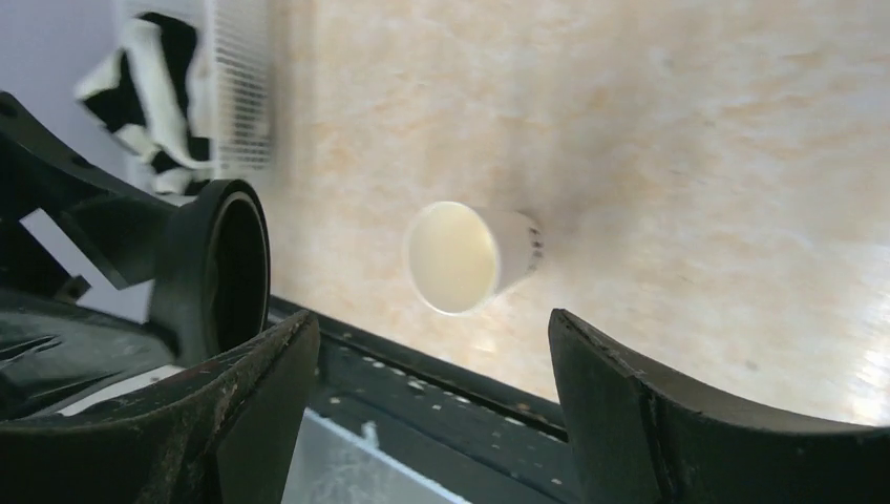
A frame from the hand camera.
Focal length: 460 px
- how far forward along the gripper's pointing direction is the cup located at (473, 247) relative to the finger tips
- 15.4 centimetres.
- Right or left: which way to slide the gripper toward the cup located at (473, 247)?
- Right.
